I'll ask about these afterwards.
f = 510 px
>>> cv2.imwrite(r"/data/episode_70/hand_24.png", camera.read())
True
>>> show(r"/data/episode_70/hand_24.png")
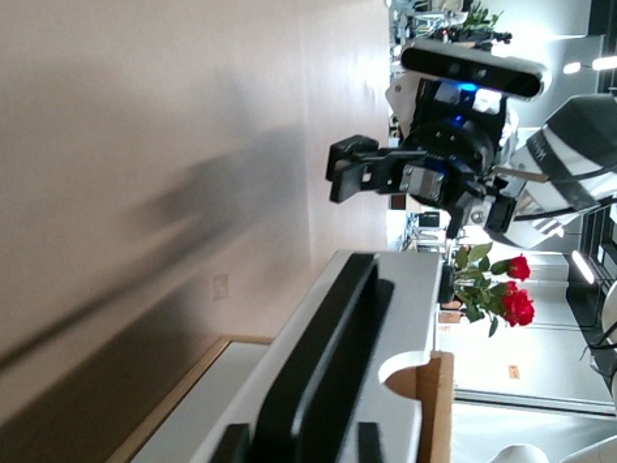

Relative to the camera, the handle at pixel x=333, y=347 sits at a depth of 7.7 inches.
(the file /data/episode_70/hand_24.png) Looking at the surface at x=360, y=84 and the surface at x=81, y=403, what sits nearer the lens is the surface at x=81, y=403.
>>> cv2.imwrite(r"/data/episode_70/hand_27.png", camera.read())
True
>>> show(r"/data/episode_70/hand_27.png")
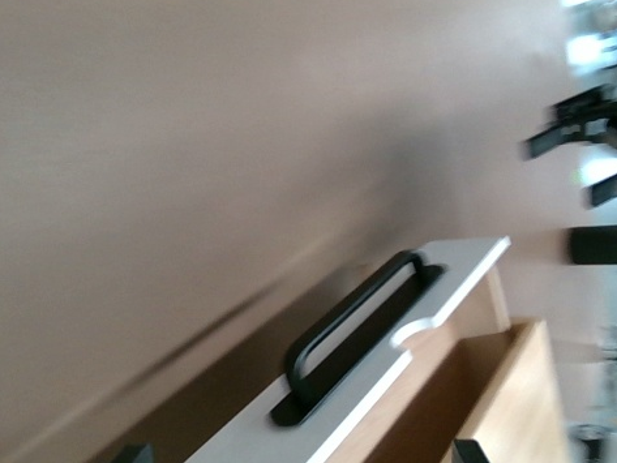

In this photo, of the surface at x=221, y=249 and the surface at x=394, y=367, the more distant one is the surface at x=221, y=249.
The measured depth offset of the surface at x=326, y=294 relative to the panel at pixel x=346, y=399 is 10.2 inches.
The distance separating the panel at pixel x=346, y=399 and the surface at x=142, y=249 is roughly 8.0 inches.
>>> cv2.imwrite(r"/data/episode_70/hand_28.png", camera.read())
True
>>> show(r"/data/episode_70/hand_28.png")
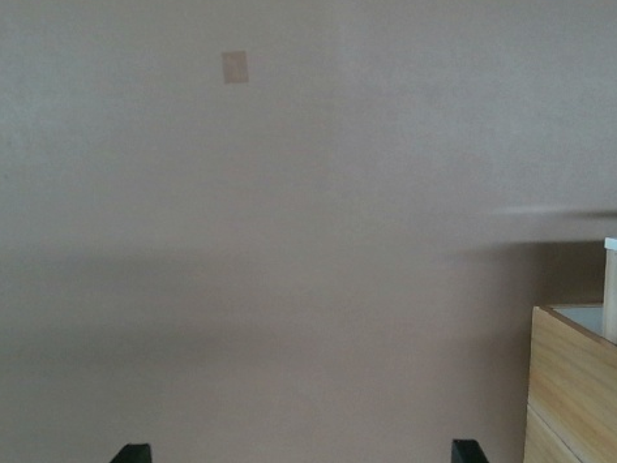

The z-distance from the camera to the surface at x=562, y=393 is 17.9 inches.
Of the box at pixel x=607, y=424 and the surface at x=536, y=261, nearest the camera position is the box at pixel x=607, y=424.
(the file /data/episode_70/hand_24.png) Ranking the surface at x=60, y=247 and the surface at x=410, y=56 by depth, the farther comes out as the surface at x=410, y=56.
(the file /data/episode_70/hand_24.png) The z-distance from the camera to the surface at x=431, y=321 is 10.6 inches.
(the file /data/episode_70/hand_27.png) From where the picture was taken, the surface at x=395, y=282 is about 15.6 inches away.
